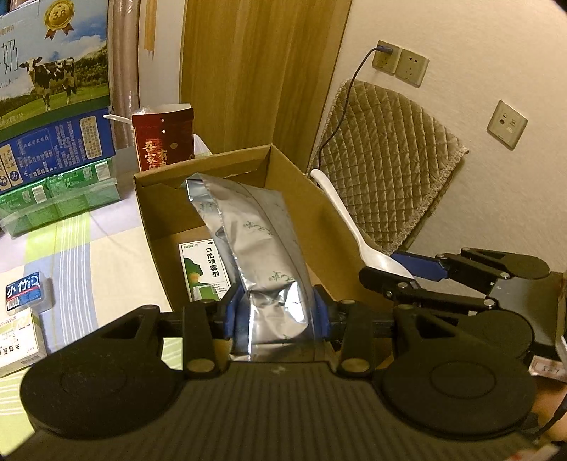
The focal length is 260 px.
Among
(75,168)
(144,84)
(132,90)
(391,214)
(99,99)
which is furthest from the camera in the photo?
(132,90)

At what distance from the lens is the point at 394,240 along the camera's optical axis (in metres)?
0.673

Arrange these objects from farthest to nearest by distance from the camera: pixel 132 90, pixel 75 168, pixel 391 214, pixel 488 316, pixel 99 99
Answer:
1. pixel 132 90
2. pixel 391 214
3. pixel 75 168
4. pixel 99 99
5. pixel 488 316

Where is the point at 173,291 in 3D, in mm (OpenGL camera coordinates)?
(-140, -88, -326)

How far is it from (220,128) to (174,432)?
72.6 centimetres

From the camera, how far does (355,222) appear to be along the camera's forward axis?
0.775 meters

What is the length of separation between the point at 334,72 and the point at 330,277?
70.4cm

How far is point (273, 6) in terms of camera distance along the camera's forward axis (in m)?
0.491

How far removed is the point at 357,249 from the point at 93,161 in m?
0.420

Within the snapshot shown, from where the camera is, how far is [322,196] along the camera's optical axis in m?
0.323

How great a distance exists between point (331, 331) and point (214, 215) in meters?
0.076

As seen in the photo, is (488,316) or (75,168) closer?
(488,316)

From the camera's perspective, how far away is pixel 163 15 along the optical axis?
52.0 centimetres

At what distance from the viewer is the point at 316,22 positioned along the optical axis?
1.923 feet

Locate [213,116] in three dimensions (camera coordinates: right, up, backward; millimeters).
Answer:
(-171, 287, -641)

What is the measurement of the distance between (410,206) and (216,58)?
0.603 metres

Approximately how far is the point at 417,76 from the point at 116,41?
127.0 cm

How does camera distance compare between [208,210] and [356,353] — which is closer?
[356,353]

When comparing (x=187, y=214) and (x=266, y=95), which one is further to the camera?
(x=266, y=95)

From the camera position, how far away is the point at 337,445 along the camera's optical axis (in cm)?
3.6

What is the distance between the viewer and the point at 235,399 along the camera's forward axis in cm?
4.9

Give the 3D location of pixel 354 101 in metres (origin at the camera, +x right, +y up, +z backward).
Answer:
(0.215, 0.351, -0.674)

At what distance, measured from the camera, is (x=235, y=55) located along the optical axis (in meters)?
0.548
